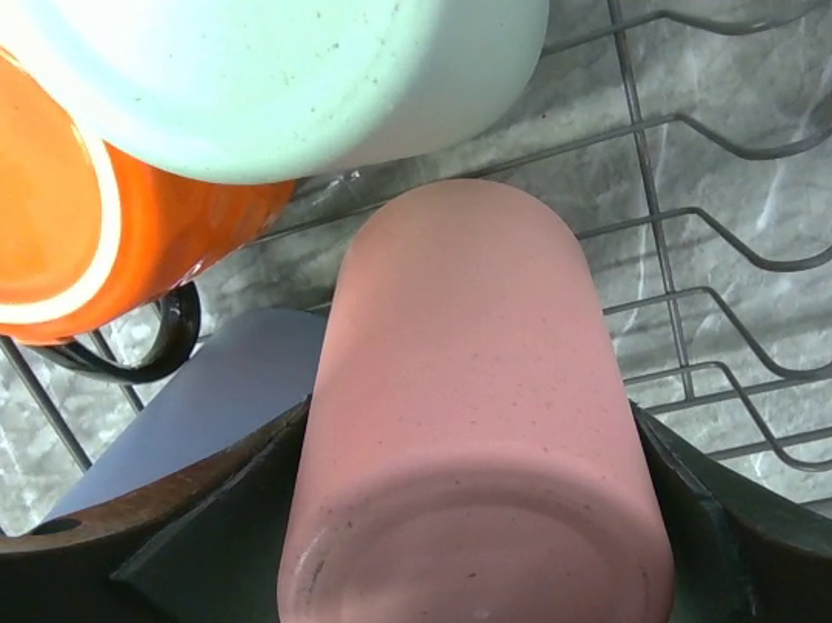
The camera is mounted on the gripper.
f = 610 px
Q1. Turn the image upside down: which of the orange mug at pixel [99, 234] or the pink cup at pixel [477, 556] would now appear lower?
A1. the orange mug

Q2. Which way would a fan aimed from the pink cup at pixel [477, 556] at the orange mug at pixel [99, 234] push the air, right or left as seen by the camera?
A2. left

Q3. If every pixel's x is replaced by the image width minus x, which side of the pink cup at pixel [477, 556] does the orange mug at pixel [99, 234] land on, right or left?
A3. right

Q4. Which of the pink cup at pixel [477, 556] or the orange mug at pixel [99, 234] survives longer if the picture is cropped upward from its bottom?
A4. the orange mug

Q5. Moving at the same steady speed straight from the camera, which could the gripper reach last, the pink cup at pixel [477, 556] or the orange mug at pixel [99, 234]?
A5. the orange mug

